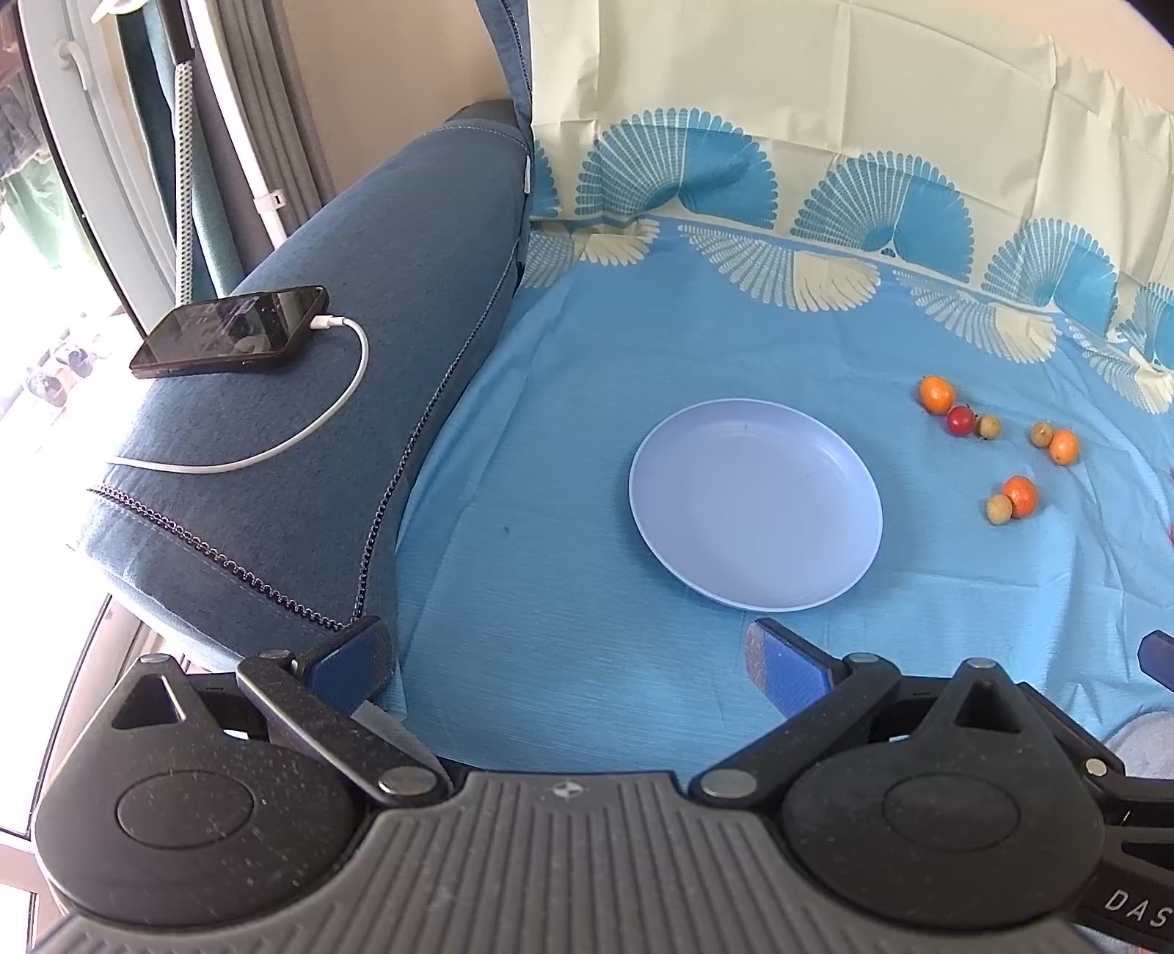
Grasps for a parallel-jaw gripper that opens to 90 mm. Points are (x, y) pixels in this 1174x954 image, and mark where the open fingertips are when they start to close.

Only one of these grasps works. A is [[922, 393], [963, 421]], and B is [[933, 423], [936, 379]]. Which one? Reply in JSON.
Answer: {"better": "B", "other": "too_narrow"}

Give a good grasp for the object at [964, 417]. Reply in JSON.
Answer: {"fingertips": [[911, 403], [961, 402]]}

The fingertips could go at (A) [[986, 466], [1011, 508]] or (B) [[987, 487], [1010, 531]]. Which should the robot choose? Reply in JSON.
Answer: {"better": "B", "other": "finger_hits_object"}

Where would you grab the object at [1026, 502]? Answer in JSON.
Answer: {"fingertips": [[999, 474], [1021, 531]]}

